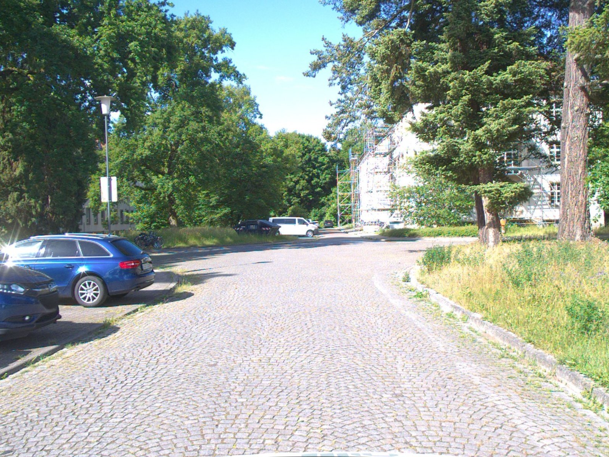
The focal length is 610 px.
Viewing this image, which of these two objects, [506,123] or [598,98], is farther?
[598,98]

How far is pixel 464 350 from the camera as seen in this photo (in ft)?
24.8

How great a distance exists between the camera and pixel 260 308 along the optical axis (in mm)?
11792

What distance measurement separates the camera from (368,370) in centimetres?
652

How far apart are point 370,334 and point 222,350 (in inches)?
80.9

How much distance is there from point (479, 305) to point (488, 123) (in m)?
10.5

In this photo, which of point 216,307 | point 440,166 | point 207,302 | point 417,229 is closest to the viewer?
point 216,307

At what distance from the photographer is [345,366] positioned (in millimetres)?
6943

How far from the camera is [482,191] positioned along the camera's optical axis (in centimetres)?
1932

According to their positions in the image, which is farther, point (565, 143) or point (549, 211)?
point (549, 211)

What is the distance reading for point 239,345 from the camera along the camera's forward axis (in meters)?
8.08

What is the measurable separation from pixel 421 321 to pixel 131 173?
55.1m

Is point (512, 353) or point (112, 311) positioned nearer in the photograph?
point (512, 353)

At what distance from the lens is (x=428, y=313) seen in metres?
10.6

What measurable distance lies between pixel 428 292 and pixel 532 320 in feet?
16.8

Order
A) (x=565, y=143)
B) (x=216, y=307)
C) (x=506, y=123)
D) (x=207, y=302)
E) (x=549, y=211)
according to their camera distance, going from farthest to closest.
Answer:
(x=549, y=211)
(x=565, y=143)
(x=506, y=123)
(x=207, y=302)
(x=216, y=307)

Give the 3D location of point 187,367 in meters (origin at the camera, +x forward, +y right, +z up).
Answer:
(7.08, -1.34, -1.52)

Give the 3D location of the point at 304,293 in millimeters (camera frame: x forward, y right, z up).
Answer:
(13991, -5, -1413)

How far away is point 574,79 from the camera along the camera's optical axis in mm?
19260

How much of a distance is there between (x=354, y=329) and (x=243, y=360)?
2281mm

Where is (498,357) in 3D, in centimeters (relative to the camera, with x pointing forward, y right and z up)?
(729, 231, -147)

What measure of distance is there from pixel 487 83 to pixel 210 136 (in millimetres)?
45670

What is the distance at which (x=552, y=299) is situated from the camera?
9443mm
